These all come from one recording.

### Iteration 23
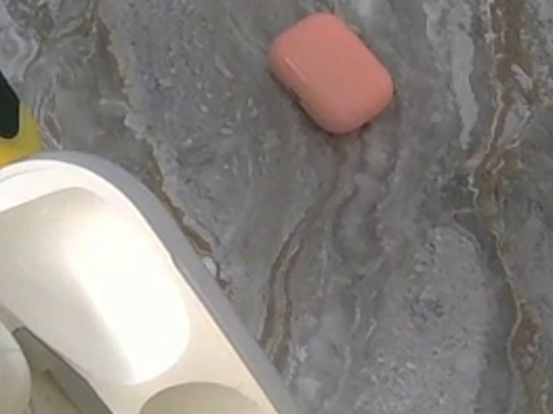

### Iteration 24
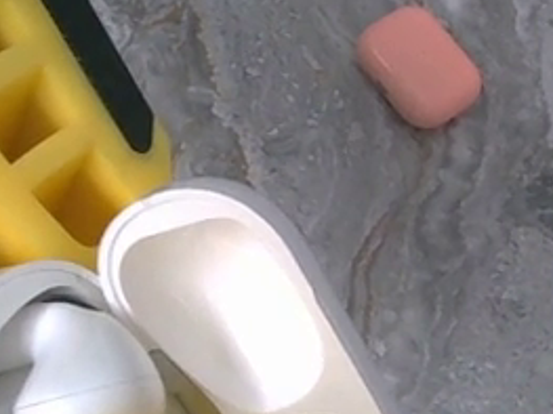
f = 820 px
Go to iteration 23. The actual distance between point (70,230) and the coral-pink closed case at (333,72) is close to 30.9 cm.
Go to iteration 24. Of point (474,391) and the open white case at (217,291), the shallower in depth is the open white case at (217,291).
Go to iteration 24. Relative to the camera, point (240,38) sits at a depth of 40.0 cm.
